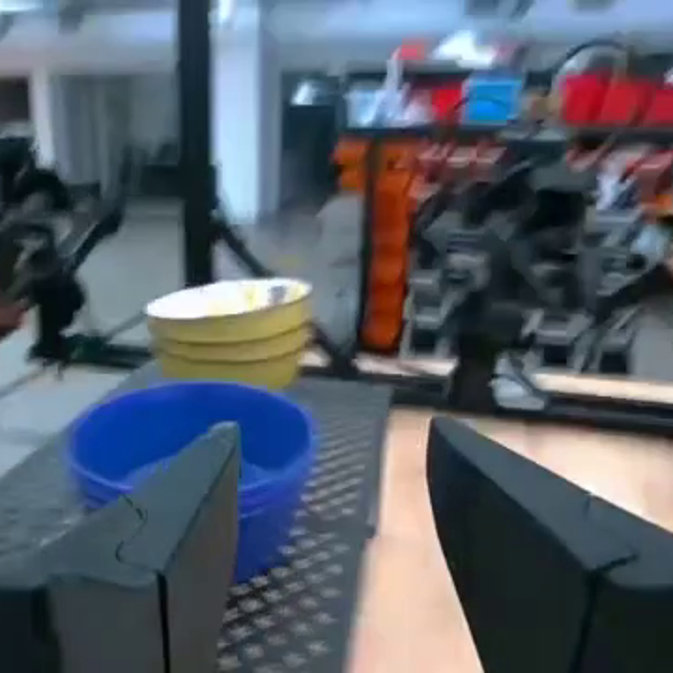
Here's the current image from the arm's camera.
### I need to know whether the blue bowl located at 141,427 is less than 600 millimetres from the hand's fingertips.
yep

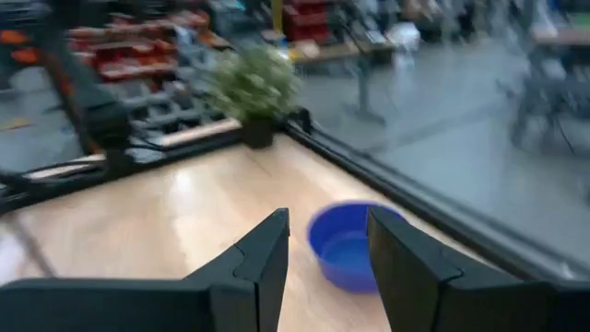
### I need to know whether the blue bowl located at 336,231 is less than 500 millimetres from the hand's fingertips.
yep

